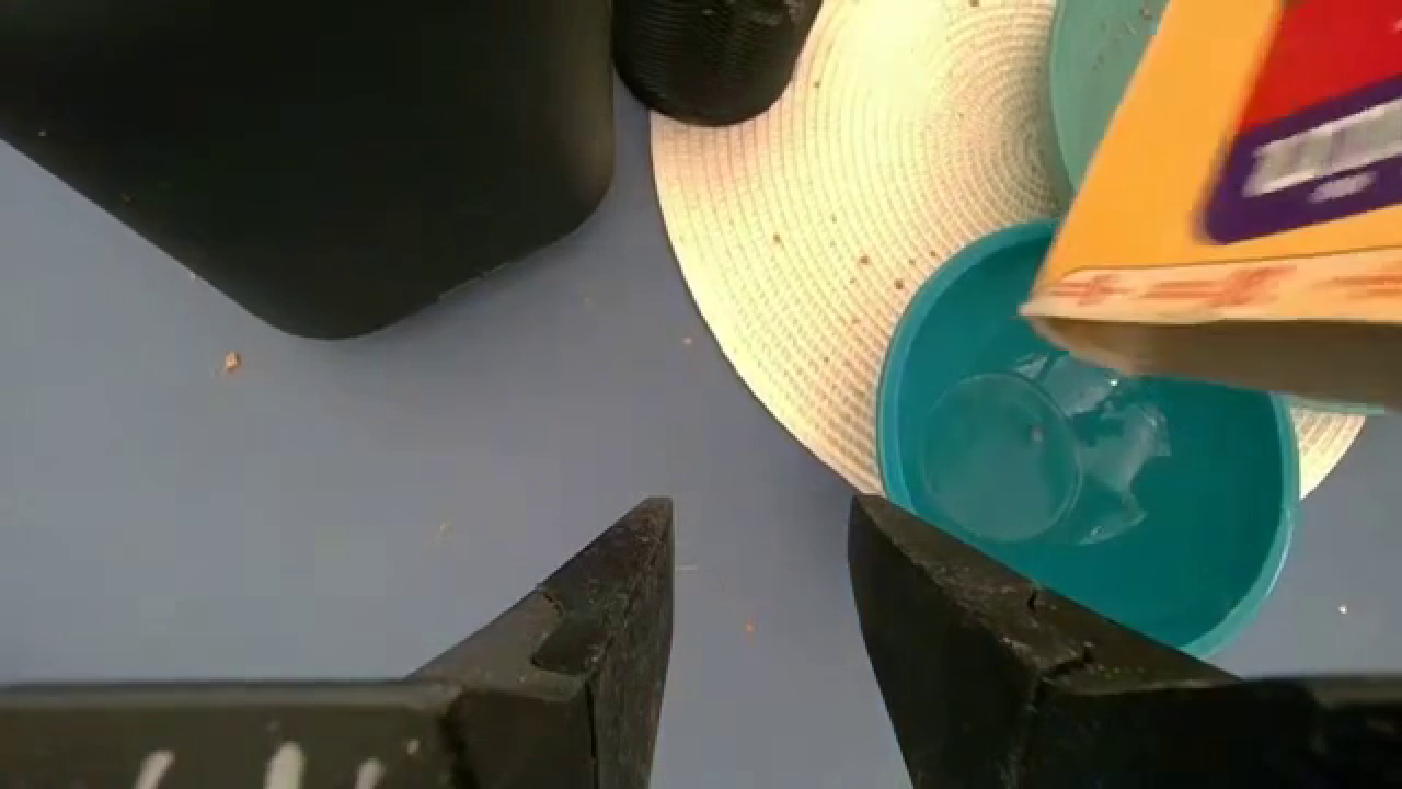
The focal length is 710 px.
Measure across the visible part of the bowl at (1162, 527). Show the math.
True size ≈ 14.8 cm
Edges: (909, 308), (1264, 594)
Apparent size = √((1264 − 909)² + (594 − 308)²) = 456 px
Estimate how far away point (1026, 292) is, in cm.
26.7
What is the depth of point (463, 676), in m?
0.056
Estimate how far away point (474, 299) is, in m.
0.279
